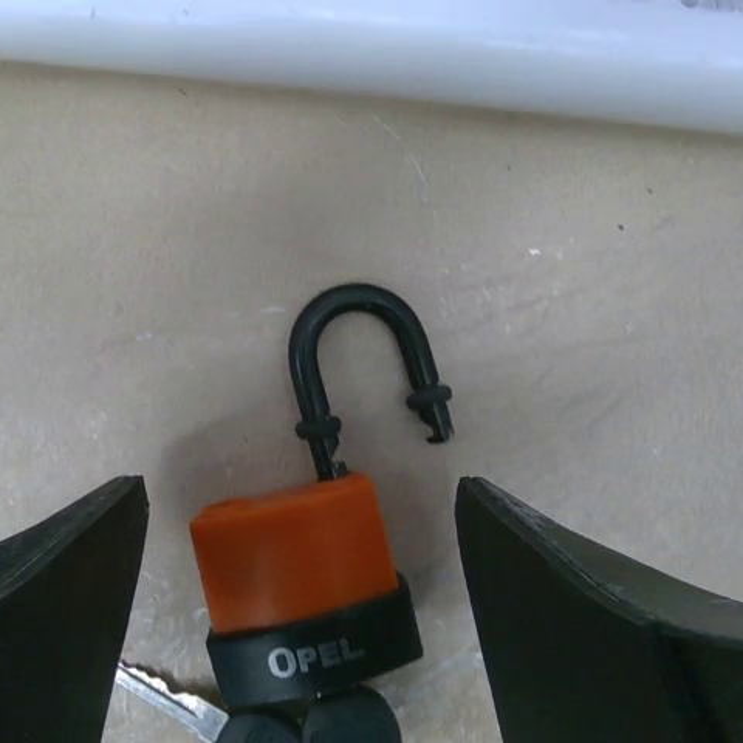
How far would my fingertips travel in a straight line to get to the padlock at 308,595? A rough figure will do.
20 mm
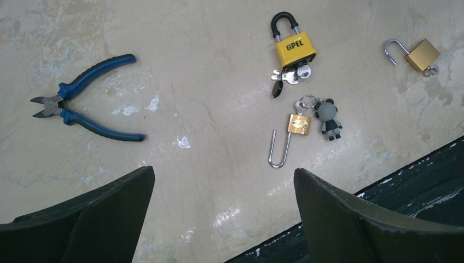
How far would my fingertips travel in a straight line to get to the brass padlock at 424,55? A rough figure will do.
358 mm
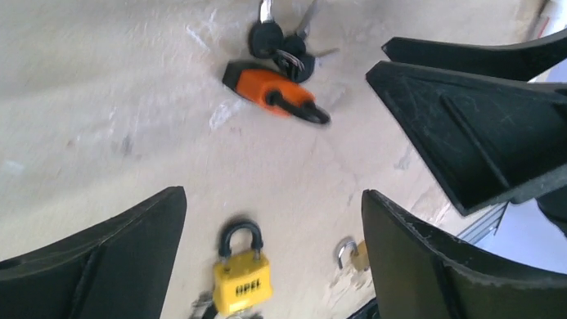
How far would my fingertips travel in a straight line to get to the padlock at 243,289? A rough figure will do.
170 mm
